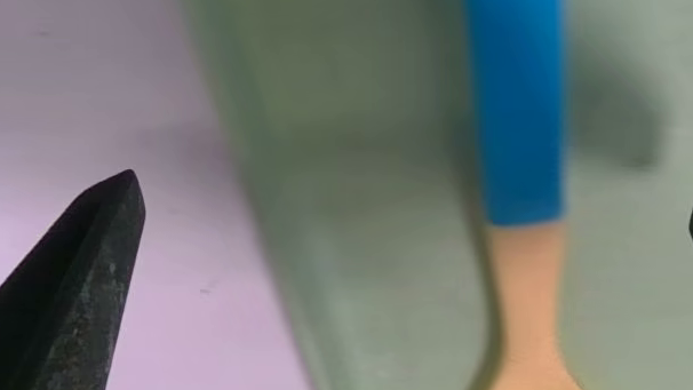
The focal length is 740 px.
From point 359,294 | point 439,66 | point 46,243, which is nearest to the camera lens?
point 46,243

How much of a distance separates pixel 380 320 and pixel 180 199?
50 millimetres

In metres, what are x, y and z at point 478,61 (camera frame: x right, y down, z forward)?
(0.021, -0.021, 0.117)

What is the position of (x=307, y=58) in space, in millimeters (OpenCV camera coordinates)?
(-7, -24, 135)

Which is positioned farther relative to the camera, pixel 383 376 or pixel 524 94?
pixel 383 376

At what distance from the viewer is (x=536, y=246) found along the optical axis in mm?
136

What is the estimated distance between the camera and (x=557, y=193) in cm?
12.8

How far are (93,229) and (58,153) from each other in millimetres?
54

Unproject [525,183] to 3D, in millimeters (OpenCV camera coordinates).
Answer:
(31, -2, 126)

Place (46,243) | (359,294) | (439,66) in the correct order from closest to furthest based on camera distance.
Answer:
1. (46,243)
2. (439,66)
3. (359,294)

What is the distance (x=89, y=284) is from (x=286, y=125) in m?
0.055

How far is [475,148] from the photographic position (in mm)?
140

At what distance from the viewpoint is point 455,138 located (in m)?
0.140

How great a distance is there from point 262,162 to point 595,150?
0.064 metres

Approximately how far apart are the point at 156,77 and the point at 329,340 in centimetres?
6.8

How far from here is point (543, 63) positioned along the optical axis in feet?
0.377

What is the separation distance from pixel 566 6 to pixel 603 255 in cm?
5.2

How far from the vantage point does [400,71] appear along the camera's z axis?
0.135 meters

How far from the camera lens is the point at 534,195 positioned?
0.127 meters

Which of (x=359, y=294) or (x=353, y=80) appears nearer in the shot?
(x=353, y=80)

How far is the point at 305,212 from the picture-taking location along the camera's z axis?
15.0cm

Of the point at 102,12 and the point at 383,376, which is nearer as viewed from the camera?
the point at 102,12

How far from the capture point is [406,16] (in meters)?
0.130
